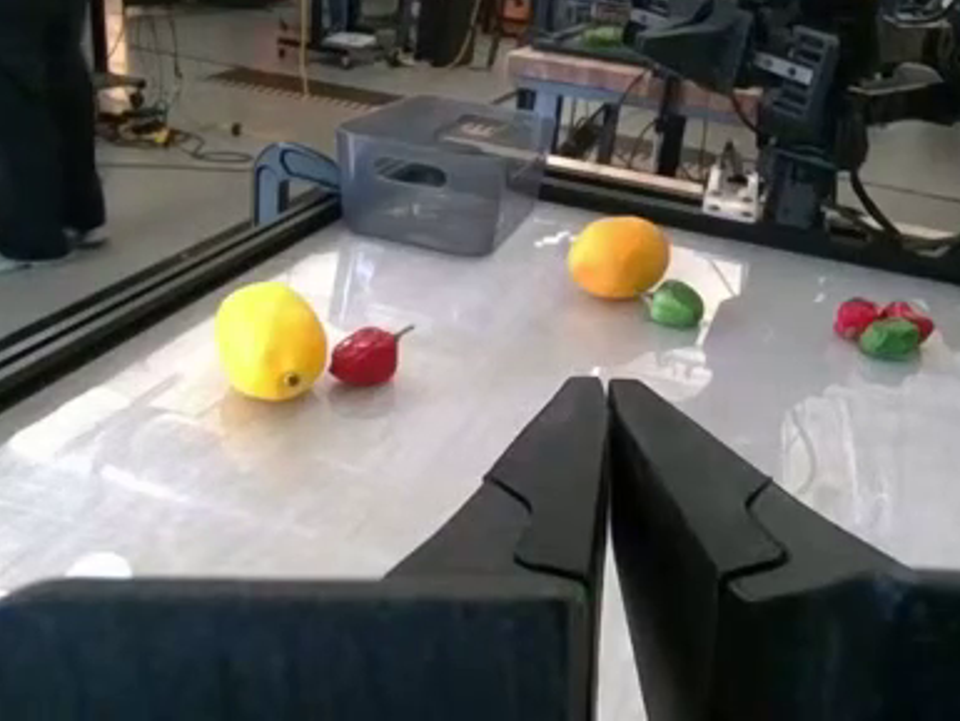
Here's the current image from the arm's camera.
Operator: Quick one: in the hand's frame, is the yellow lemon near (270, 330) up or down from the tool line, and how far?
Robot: down by 9.9 centimetres
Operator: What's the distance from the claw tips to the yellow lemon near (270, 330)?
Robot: 30.6 centimetres
